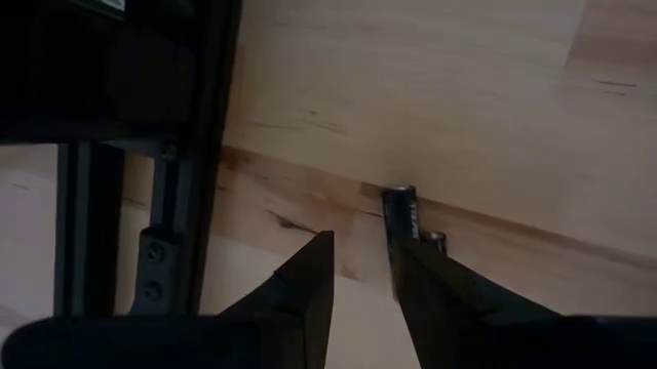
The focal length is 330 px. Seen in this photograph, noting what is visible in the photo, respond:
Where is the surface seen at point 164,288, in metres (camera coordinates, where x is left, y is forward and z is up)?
(0.081, 0.162, -0.050)

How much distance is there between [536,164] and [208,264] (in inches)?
6.42

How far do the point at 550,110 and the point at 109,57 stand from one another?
15.0 centimetres

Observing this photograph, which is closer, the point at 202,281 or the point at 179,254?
the point at 179,254

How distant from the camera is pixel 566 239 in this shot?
134 millimetres

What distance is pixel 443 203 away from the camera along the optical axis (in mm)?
143

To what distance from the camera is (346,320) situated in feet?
0.55

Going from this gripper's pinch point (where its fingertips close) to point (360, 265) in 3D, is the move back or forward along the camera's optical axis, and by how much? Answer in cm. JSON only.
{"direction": "forward", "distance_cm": 4.8}

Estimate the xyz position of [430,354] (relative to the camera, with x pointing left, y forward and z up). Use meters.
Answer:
(-0.023, 0.076, -0.038)

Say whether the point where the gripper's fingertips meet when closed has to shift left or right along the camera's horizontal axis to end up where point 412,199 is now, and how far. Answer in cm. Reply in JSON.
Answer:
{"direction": "right", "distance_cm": 2.4}

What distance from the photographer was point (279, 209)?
16.2 centimetres

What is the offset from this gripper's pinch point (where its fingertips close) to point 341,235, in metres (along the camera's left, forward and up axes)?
(0.005, 0.047, -0.003)

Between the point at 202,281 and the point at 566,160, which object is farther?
the point at 202,281

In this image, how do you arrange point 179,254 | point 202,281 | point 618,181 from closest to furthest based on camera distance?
point 618,181 < point 179,254 < point 202,281

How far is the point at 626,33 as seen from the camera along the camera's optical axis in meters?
0.12

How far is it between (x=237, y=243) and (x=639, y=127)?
0.18 metres

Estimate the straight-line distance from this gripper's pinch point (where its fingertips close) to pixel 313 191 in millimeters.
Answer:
52

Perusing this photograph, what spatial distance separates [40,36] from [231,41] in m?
0.08

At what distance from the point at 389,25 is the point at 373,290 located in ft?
0.39

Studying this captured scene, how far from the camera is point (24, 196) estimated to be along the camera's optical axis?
0.20m

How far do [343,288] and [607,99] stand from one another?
0.435 ft

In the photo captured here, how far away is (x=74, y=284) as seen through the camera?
182 millimetres

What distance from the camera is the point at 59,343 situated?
35 mm

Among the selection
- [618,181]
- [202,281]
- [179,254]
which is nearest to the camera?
[618,181]

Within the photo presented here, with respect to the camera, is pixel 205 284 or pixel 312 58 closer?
pixel 312 58

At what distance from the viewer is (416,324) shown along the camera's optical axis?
0.280 feet

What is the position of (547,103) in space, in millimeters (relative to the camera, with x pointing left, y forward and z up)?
(-83, 126, 32)
